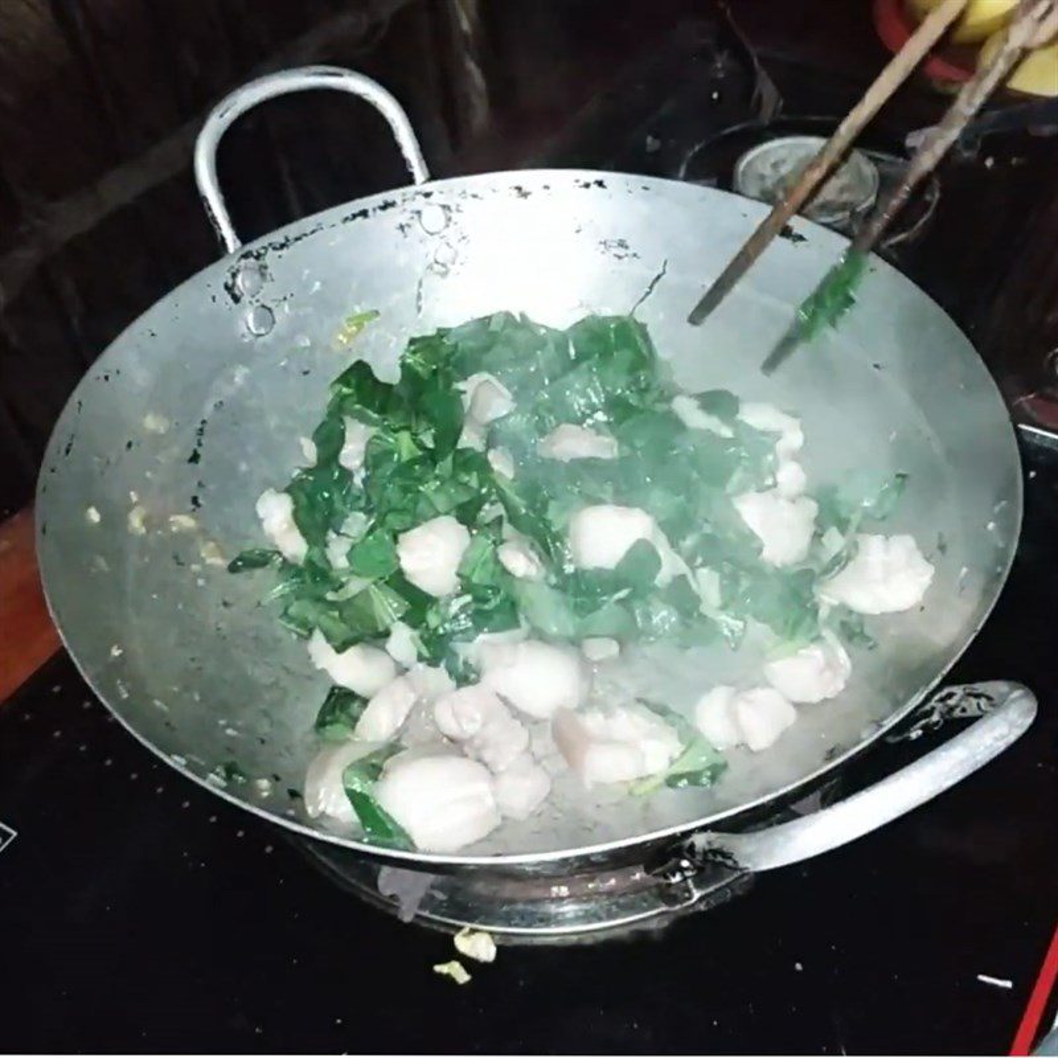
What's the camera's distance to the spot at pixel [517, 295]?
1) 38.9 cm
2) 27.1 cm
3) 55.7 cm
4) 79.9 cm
4
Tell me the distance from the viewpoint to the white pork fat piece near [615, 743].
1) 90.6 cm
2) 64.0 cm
2
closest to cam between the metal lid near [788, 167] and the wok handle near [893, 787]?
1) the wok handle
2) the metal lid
1
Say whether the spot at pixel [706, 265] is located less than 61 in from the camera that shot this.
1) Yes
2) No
1
